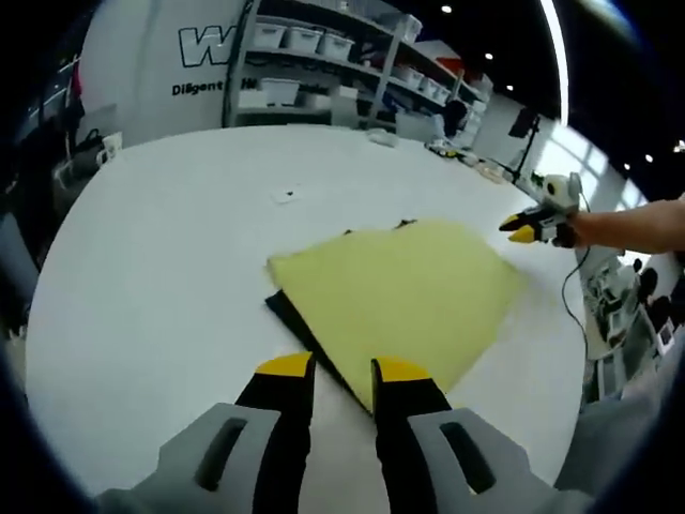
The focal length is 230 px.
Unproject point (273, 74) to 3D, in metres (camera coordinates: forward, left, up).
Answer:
(1.748, 0.779, 1.928)

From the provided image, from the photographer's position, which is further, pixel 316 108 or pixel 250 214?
pixel 316 108

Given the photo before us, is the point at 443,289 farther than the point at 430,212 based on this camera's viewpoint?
No

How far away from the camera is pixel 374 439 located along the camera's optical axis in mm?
125

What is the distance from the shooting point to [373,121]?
2200 millimetres

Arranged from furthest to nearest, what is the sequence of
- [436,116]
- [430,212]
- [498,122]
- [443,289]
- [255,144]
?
[498,122] → [436,116] → [255,144] → [430,212] → [443,289]

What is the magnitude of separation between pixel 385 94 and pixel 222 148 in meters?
3.19

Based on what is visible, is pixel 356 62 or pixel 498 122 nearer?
pixel 356 62

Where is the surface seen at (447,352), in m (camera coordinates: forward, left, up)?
(0.194, -0.100, -0.096)

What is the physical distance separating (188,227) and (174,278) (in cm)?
8.9

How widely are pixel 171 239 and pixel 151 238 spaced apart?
35 millimetres

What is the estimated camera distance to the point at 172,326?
14.8cm

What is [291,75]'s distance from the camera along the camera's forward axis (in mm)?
1865

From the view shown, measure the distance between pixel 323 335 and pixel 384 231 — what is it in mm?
199

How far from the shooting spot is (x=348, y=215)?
0.34 m

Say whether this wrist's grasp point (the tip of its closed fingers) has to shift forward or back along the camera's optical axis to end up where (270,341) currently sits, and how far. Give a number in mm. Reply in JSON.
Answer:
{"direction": "forward", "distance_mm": 45}

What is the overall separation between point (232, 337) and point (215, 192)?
26.1cm

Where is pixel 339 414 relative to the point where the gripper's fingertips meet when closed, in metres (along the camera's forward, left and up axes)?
(0.012, 0.002, -0.066)

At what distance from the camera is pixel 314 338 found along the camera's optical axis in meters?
0.18

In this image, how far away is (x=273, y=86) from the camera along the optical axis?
1.57 metres

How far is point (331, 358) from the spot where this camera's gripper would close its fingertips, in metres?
0.05

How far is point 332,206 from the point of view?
35.7 centimetres

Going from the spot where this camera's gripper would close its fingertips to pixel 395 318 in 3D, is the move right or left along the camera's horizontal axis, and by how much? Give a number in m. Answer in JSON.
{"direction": "right", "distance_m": 0.050}

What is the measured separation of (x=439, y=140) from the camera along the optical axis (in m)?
1.11

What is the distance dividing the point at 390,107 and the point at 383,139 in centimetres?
274.1

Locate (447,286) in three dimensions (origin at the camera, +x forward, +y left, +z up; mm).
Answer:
(266, -128, -39)

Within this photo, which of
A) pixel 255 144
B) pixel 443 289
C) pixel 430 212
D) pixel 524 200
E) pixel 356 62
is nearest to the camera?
pixel 443 289
